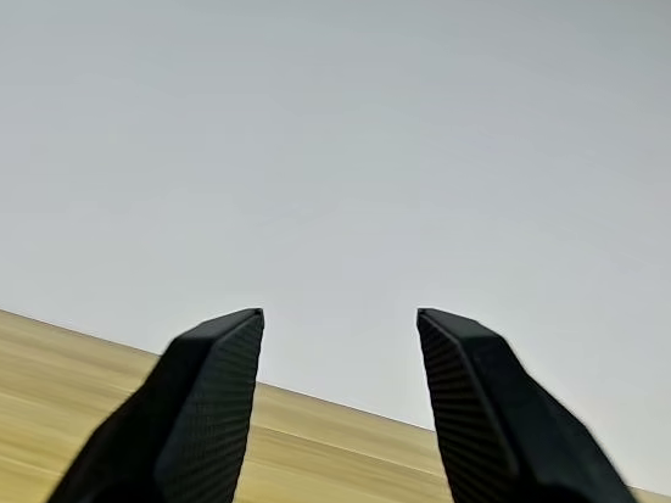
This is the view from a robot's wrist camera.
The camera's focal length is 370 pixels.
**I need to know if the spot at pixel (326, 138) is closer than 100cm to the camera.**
Yes.

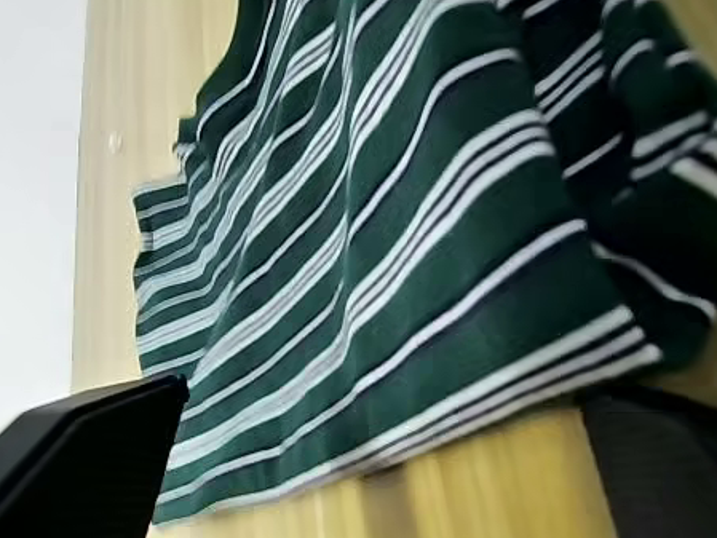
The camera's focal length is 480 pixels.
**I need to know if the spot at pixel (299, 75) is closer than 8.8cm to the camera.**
No.

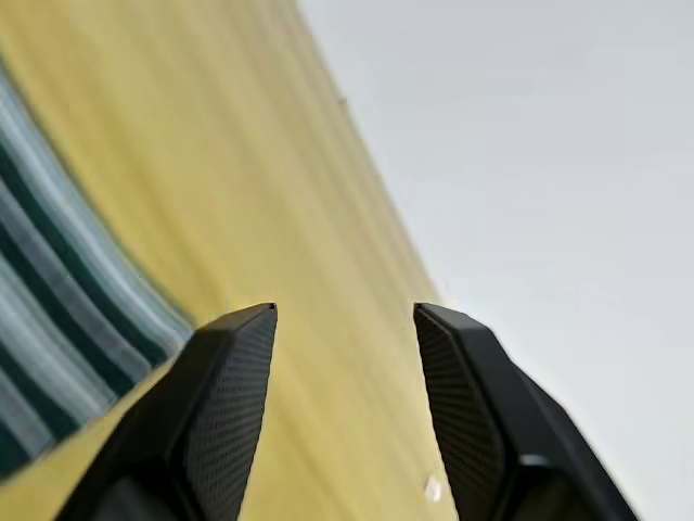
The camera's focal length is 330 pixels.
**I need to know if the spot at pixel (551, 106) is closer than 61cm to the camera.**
Yes.

